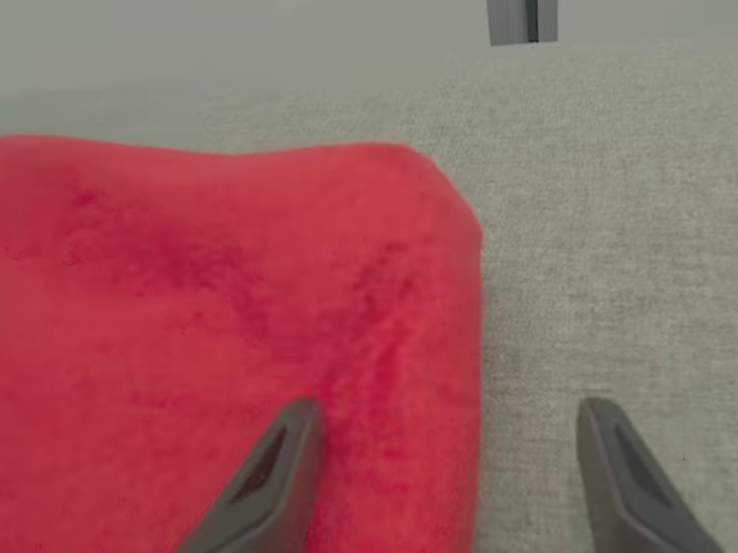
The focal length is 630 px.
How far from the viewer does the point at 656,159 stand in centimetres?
18.8

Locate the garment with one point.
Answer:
(1, 395)

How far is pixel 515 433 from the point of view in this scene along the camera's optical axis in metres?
0.119

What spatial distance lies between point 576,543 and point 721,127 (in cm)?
15.6

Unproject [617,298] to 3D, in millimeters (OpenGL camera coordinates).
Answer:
(57, -5, -142)

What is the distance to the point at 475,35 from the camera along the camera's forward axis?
0.635 meters

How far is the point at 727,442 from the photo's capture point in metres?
0.107

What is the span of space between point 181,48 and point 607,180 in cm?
65.9

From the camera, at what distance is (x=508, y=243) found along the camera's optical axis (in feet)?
0.550

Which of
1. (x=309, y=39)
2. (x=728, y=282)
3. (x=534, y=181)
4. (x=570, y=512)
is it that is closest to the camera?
(x=570, y=512)

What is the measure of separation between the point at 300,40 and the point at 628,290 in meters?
0.618

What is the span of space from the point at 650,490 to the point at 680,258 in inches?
3.32

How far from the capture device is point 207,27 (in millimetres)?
721

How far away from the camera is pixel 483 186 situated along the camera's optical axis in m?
0.193

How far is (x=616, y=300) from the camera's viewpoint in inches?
5.56

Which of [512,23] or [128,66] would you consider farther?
[128,66]

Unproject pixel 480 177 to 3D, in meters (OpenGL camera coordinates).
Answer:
(0.034, 0.030, -0.198)

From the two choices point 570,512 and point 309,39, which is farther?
point 309,39
